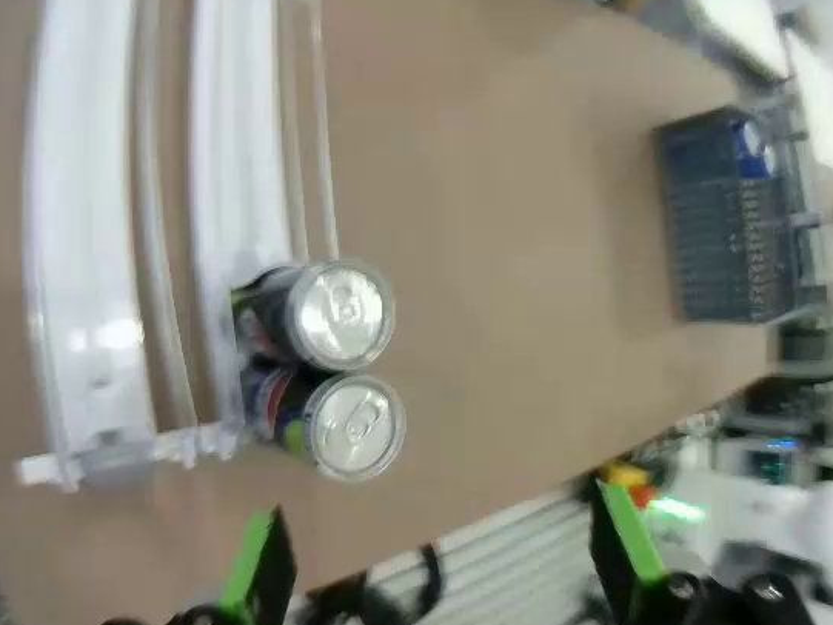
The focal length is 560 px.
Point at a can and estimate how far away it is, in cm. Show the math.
Location: (325, 316)
Endpoints: (313, 265), (313, 365)
Size in pixels = 365 - 265 = 100 px
True size ≈ 4.8 cm
Distance = focal length · true size / size in pixels = 560 · 4.8 / 100 = 26.9 cm
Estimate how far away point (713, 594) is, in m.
0.09
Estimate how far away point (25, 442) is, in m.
0.29
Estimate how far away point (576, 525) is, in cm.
81.3
